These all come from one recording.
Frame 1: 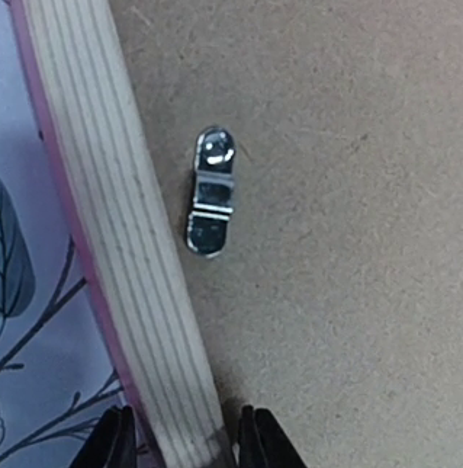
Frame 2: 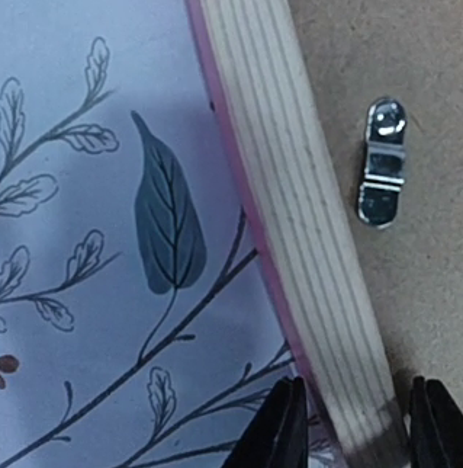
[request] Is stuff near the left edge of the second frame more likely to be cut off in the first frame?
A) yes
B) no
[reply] A) yes
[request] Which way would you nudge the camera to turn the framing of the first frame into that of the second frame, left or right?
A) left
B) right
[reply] A) left
